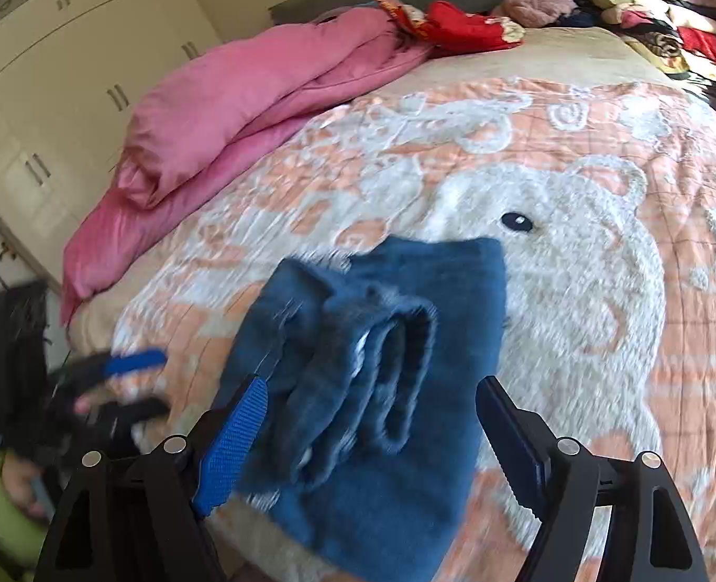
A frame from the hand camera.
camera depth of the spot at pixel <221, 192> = 65.8 cm.
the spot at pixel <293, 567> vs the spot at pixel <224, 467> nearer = The spot at pixel <224, 467>.
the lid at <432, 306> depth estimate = No lid visible.
